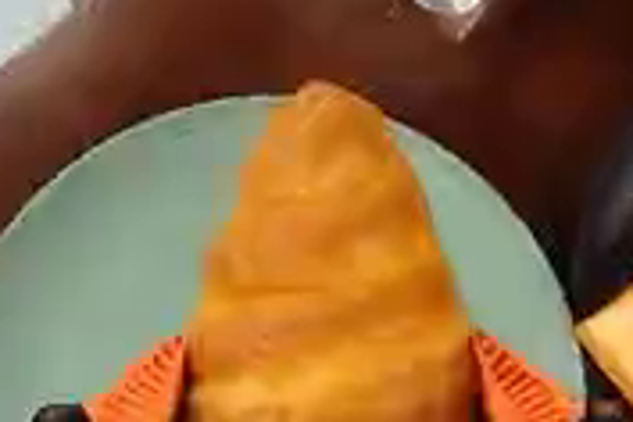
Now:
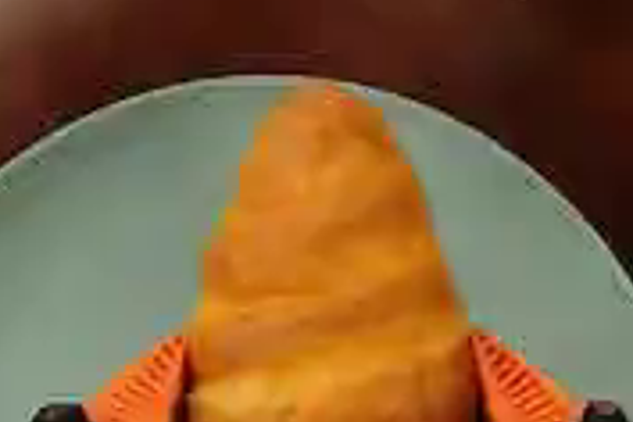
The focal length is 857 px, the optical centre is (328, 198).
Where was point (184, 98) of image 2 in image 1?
[196, 114]
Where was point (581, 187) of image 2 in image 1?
[502, 178]
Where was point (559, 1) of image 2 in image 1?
[487, 42]
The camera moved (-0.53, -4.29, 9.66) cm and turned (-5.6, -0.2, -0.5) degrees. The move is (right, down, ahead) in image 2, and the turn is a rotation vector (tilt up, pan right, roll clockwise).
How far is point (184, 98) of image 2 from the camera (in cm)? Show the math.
Match in image 1: (196, 114)
Lens distortion: small
With the camera's turn undone = (196, 114) rotated by (5.6, 0.2, 0.5) degrees = (198, 27)
Parallax in y = 27 - 98 = -71 px
Pixels from centre = 27 - 198 = -171 px
Depth = (focal length · move down - pixels from centre · move ahead) / parallax = (857 · (-4.29) - (-171) · 9.66) / (-71) = (-3676.53 - (-1651.86)) / (-71) = -2024.67 / (-71) = 28.5 cm
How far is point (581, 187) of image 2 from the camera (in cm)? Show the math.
Match in image 1: (502, 178)
Lens distortion: small
With the camera's turn undone = (502, 178) rotated by (5.6, 0.2, 0.5) degrees = (507, 95)
Parallax in y = 95 - 187 = -92 px
Pixels from centre = 95 - 198 = -103 px
Depth = (focal length · move down - pixels from centre · move ahead) / parallax = (857 · (-4.29) - (-103) · 9.66) / (-92) = (-3676.53 - (-994.98)) / (-92) = -2681.55 / (-92) = 29.1 cm
